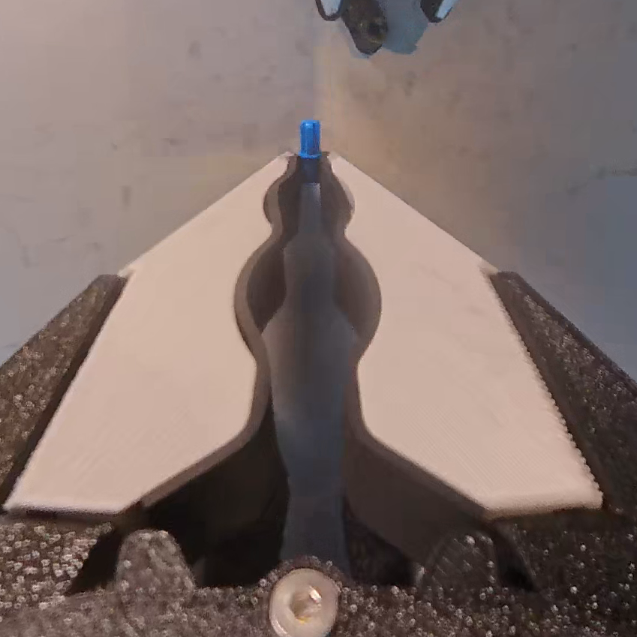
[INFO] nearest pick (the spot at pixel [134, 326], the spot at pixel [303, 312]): the spot at pixel [134, 326]
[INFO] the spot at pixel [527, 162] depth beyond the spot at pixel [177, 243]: 60 millimetres
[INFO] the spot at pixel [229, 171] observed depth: 149 millimetres
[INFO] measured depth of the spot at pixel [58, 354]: 84 millimetres
